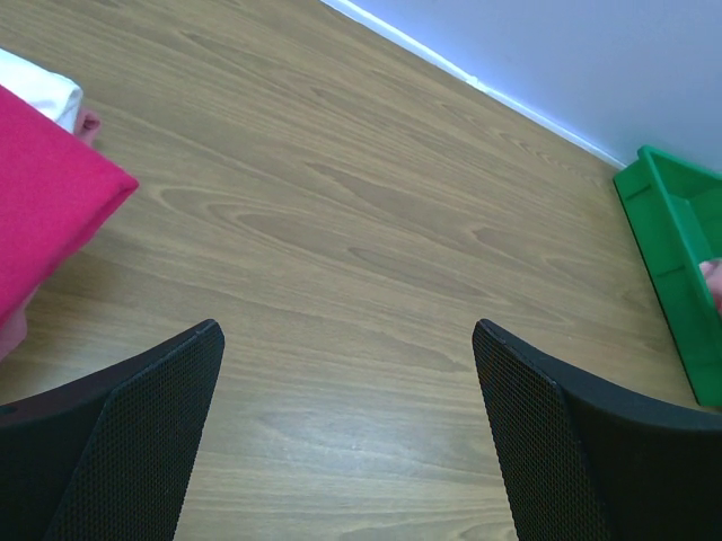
nearer of the surface at column 56, row 95 and the surface at column 354, row 82:
The surface at column 56, row 95
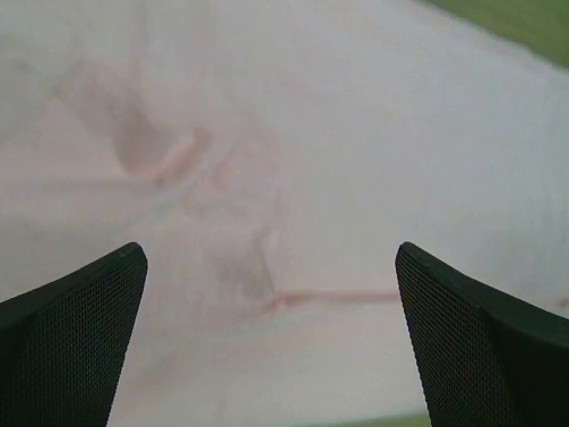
nearer of the surface at column 535, row 412 and the surface at column 188, row 219:
The surface at column 535, row 412
